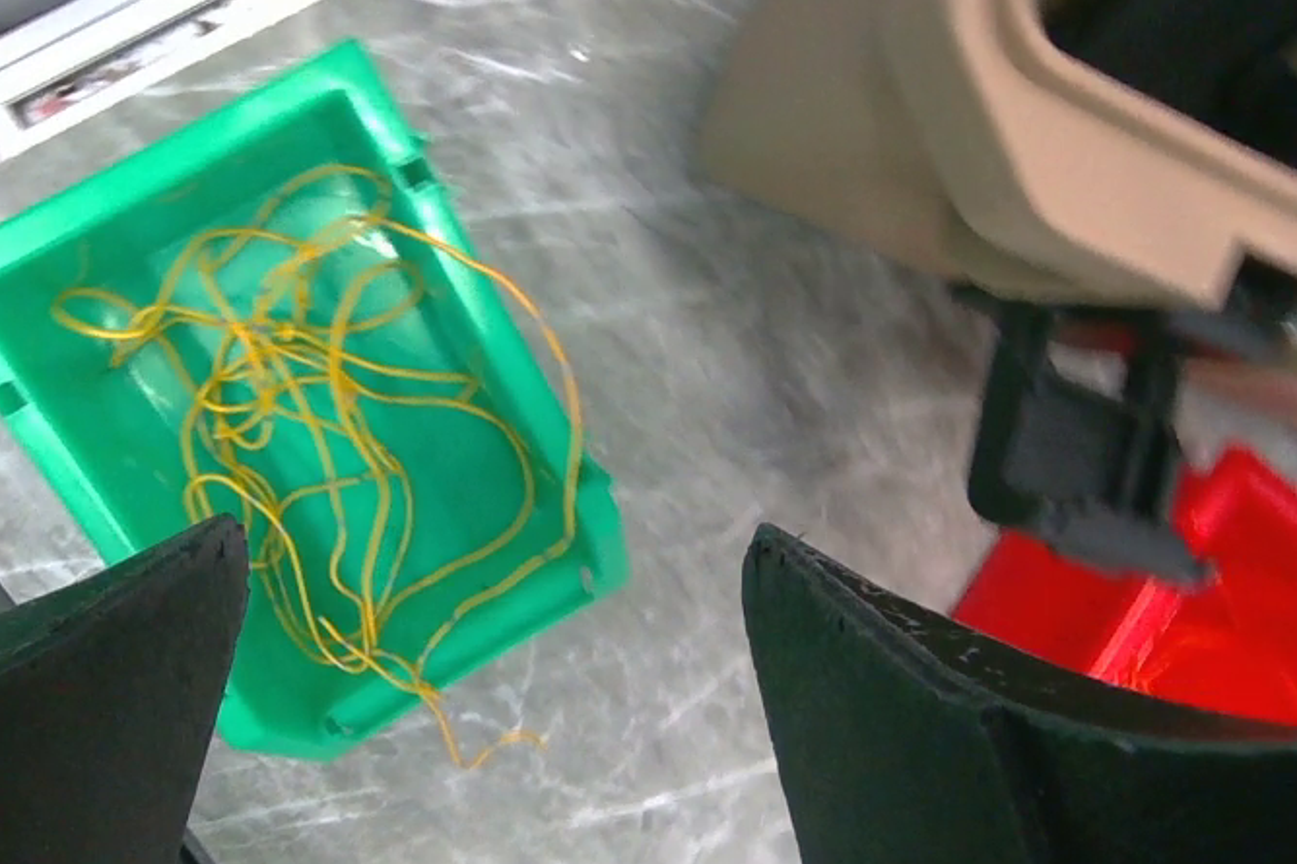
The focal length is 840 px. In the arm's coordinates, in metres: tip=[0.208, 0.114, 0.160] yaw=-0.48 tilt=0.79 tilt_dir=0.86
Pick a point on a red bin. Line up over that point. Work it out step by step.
Red bin: pixel (1237, 649)
Where the gripper would land: (419, 436)
Error right in the image ≈ 0.329 m
Error up in the image ≈ -0.090 m
Image right, in the arm's axes = (cos(yaw), sin(yaw)) = (cos(-0.48), sin(-0.48)) = (0.887, -0.462)
Image up, in the arm's axes = (-sin(yaw), cos(yaw)) = (0.462, 0.887)
Move = error right * image right + error up * image up = 0.329 * (0.887, -0.462) + (-0.090) * (0.462, 0.887) = (0.250, -0.232) m
Target = tip + move = (0.208, 0.114) + (0.250, -0.232) = (0.458, -0.118) m
Distance to move = sqrt(0.250^2 + (-0.232)^2) = 0.341 m
Lined up before moving (within 0.02 m)? 0.341 >= 0.02, so no
